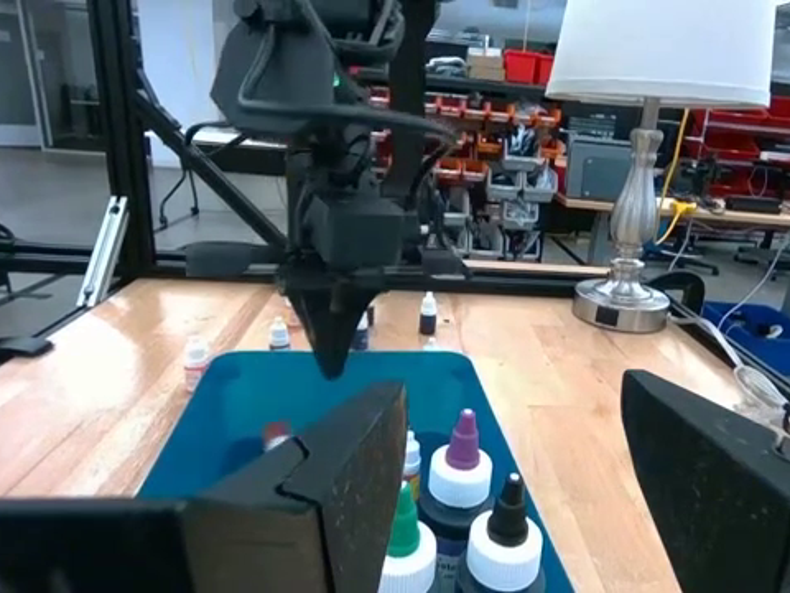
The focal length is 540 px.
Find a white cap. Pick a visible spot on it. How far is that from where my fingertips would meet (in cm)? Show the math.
Where the fingertips would meet: pixel (514, 389), depth ≈ 10.9 cm
White cap: pixel (504, 567), depth ≈ 19.0 cm
Forward = object depth − fingertip depth = 19.0 − 10.9 = 8.1 cm
Right of the fingertips ≈ 0.4 cm
Down from the fingertips ≈ 7.8 cm
Total distance = √(forward² + right² + down²) = √(8.1² + 0.4² + 7.8²) = 11.3 cm
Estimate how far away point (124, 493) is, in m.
0.34
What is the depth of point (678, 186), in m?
2.83
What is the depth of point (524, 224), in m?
2.27
